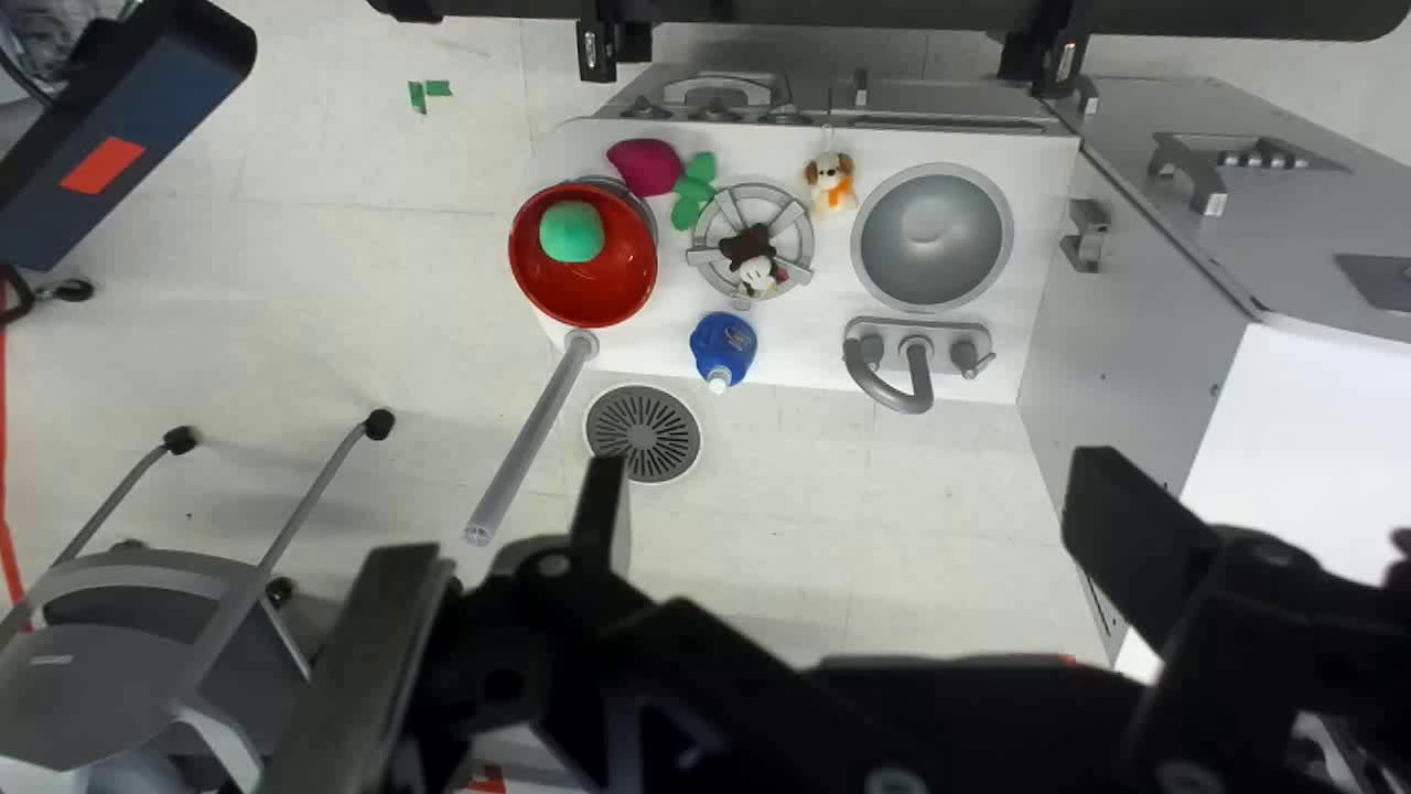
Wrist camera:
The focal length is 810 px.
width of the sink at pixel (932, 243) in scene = 152 millimeters
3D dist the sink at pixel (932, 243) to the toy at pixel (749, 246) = 196 millimeters
